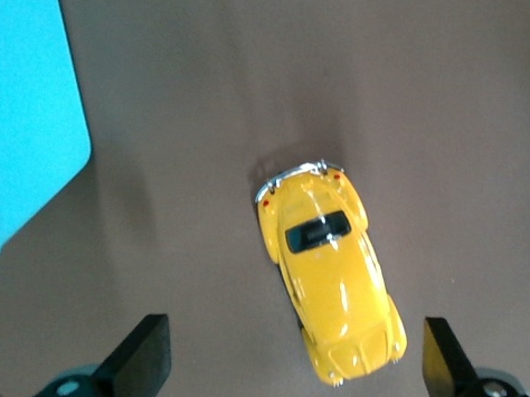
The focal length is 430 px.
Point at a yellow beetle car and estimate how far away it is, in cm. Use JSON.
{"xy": [310, 209], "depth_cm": 17.9}
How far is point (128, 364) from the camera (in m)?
0.118
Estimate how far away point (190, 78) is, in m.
0.182
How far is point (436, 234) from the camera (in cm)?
22.0
